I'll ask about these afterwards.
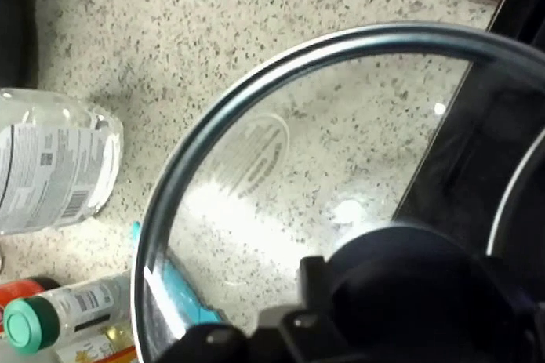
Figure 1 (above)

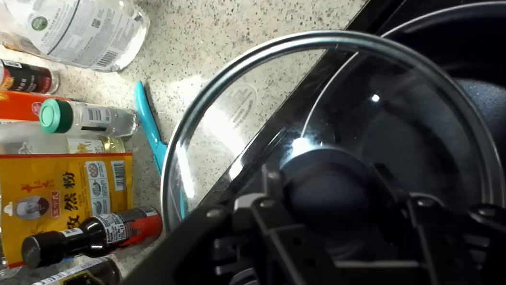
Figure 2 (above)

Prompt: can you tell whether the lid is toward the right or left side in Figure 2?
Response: left

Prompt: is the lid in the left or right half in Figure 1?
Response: left

